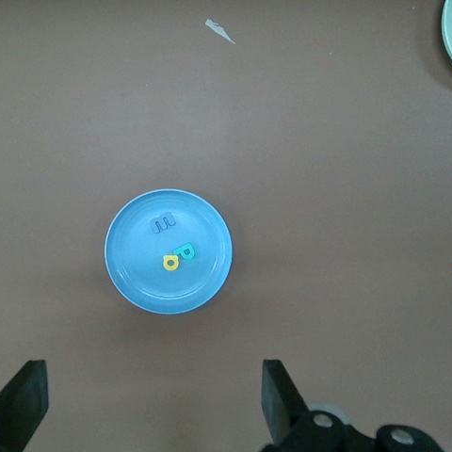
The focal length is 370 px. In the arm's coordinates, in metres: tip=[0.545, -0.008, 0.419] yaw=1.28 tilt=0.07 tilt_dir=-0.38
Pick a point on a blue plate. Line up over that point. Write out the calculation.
Blue plate: at (169, 245)
Spot straight below the gripper: (174, 228)
Error right in the image ≈ -0.010 m
Error up in the image ≈ -0.027 m
Image right, in the arm's axes = (cos(yaw), sin(yaw)) = (cos(1.28), sin(1.28)) = (0.287, 0.958)
Image up, in the arm's axes = (-sin(yaw), cos(yaw)) = (-0.958, 0.287)
Move = error right × image right + error up × image up = -0.010 × (0.287, 0.958) + (-0.027) × (-0.958, 0.287) = (0.023, -0.017) m
Goal = tip + move = (0.545, -0.008) + (0.023, -0.017) = (0.568, -0.025) m
Length of the move = √(0.023² + (-0.017)²) = 0.029 m
Already lined up (within 0.02 m)? 0.029 ≥ 0.02, so no
